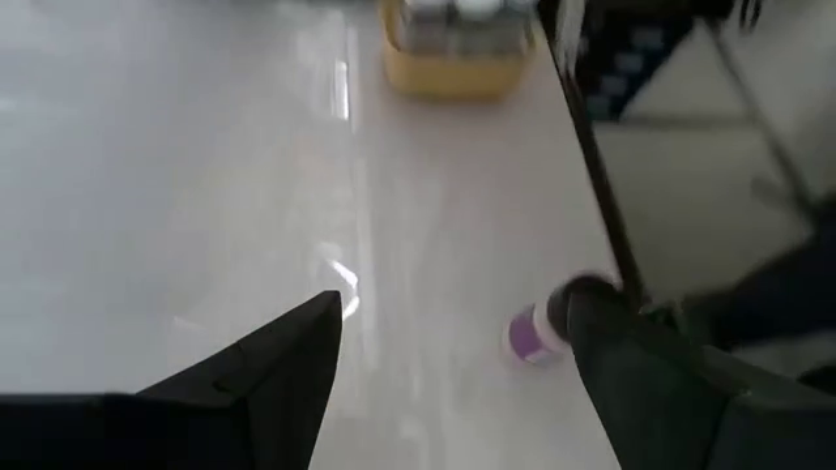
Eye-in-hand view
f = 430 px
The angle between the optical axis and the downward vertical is 27 degrees.
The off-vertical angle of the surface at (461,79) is 2 degrees.
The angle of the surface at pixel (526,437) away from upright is 90 degrees.
